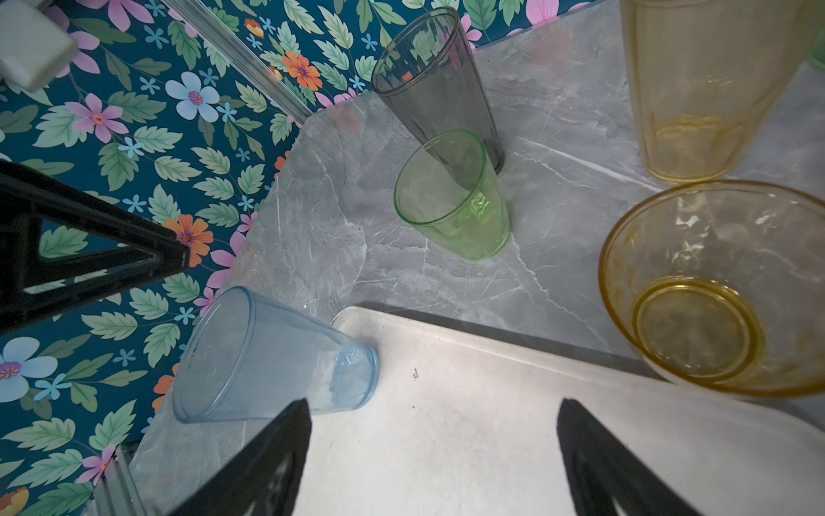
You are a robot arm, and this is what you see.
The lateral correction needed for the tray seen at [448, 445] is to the right.
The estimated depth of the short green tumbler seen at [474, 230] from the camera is 23 cm.
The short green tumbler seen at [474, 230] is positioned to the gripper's right.
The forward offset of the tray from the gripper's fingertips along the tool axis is 7 cm.
